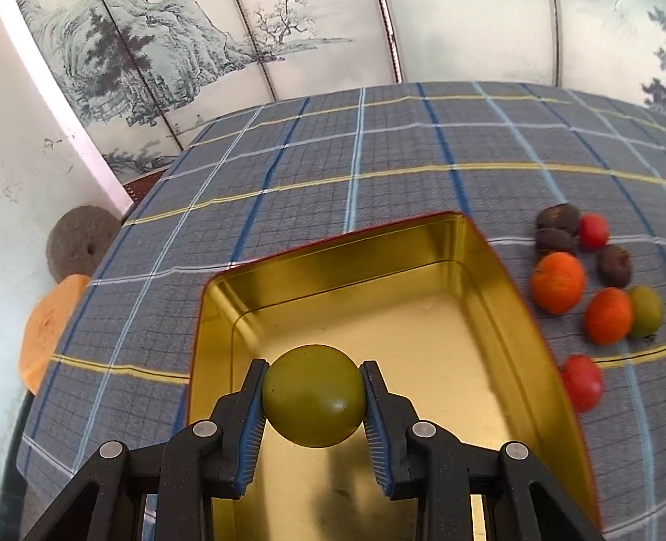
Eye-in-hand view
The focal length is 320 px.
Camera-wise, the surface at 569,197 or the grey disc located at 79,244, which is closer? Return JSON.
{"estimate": "surface at 569,197"}

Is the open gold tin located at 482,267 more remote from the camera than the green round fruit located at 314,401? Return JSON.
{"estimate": true}

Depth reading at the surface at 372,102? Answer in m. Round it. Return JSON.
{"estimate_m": 0.46}

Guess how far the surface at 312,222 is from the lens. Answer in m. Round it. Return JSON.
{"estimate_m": 0.29}

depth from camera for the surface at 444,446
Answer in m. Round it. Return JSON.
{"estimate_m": 0.07}

